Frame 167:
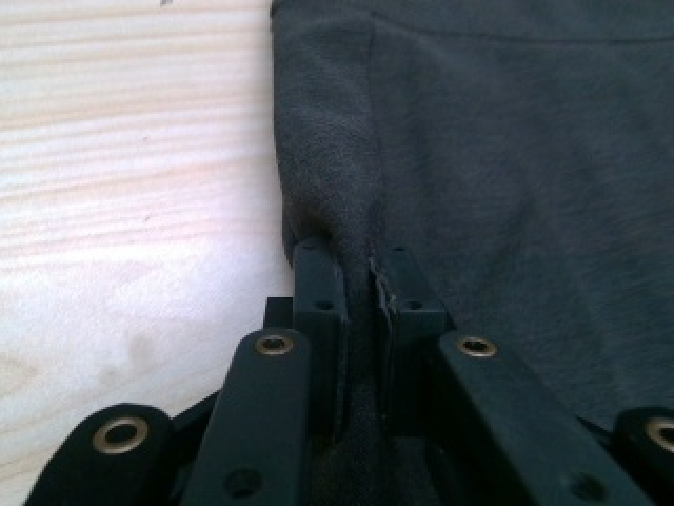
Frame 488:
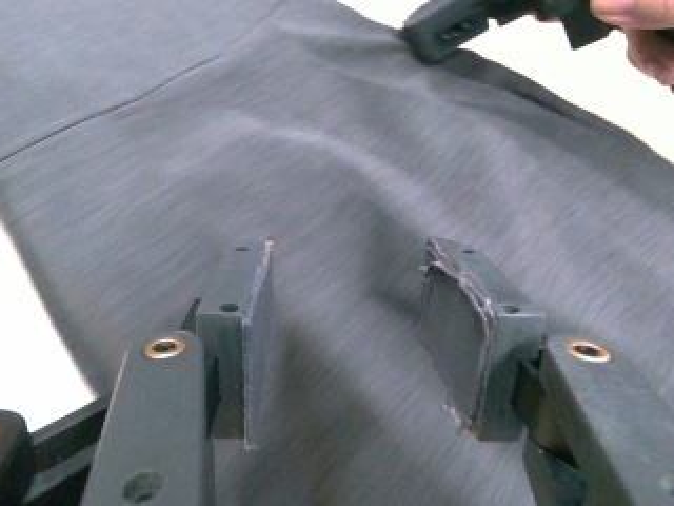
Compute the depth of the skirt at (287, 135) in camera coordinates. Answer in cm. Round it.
About 22 cm.
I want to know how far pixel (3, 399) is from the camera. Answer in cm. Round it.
About 14 cm.
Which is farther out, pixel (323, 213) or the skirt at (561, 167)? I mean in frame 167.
The skirt at (561, 167).
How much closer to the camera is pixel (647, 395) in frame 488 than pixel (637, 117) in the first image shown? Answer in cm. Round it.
11 cm.
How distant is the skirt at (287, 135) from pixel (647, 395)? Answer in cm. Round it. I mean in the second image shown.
About 19 cm.
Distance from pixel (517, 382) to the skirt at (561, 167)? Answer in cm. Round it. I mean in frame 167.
About 11 cm.
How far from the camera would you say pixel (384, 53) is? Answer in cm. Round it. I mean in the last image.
About 27 cm.
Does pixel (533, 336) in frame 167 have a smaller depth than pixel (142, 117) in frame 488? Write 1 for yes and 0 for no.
1
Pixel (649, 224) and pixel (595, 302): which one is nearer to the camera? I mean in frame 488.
Pixel (595, 302).
